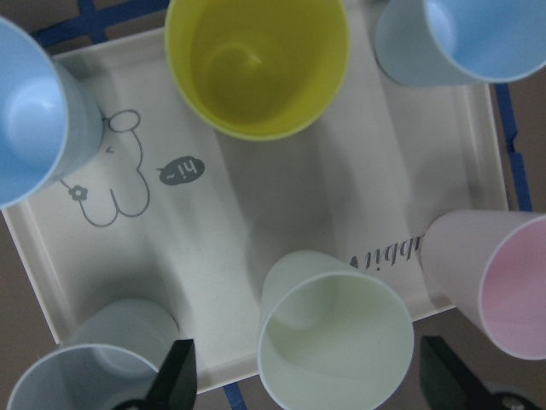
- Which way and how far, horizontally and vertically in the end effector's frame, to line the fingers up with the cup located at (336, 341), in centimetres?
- Move the gripper 2.5 centimetres to the right and 3.7 centimetres down.
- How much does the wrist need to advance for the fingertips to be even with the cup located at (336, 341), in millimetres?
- I'd say 86 millimetres.
